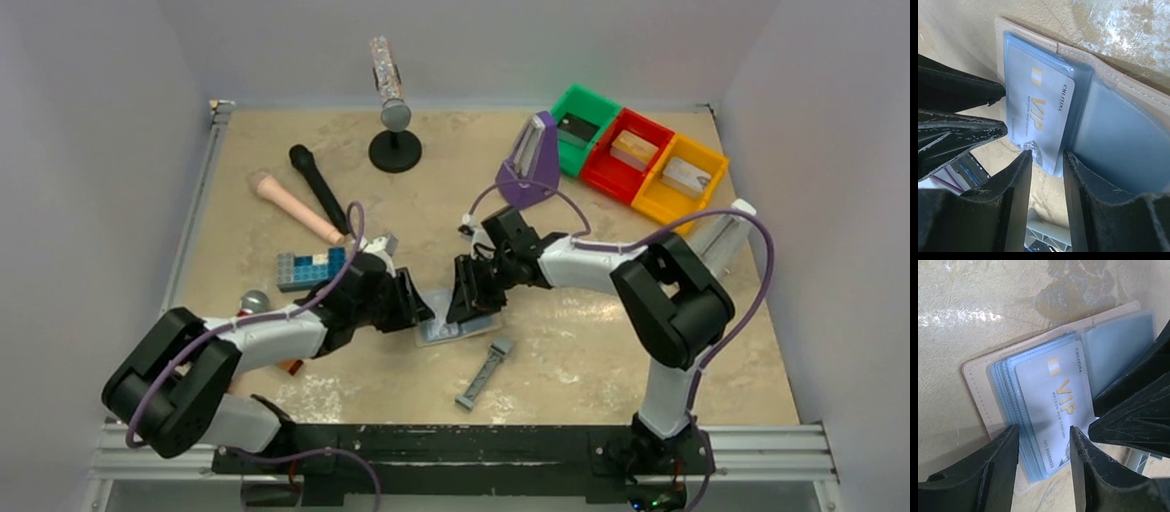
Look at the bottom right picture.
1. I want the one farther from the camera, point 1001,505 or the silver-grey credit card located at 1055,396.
silver-grey credit card located at 1055,396
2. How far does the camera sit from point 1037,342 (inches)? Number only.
6.2
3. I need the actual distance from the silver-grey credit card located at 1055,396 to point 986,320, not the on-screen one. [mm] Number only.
66
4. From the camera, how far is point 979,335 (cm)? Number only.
13.5
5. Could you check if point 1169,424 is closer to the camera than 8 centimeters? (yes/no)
No.
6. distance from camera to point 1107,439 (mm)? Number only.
160
